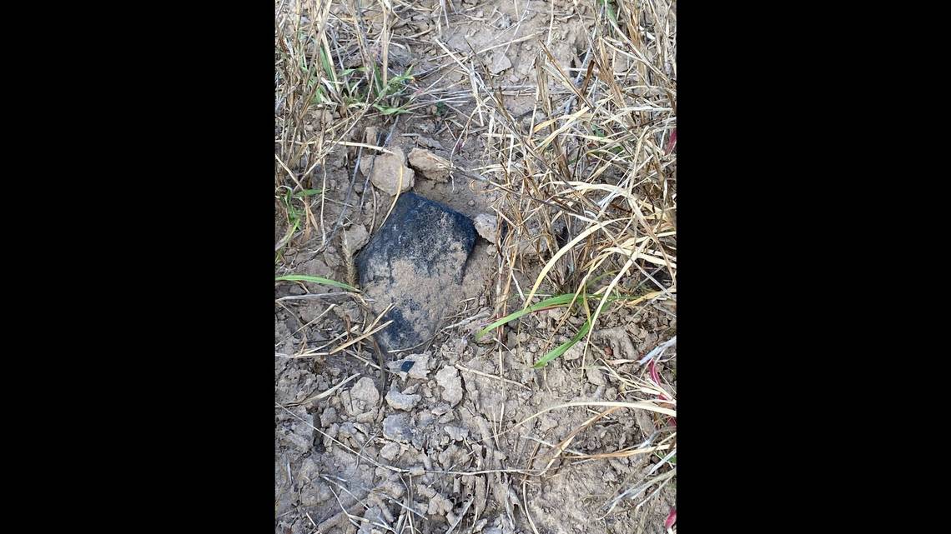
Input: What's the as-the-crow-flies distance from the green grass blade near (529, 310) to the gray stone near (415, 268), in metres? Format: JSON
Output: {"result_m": 0.122}
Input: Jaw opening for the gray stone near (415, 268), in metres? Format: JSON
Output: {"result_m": 0.095}
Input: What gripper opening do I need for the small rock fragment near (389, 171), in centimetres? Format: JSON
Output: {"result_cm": 4.3}
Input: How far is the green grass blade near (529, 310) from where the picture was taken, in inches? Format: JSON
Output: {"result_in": 34.5}
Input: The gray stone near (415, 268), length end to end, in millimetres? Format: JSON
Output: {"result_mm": 135}
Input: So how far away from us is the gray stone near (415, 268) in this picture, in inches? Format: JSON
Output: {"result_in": 37.2}
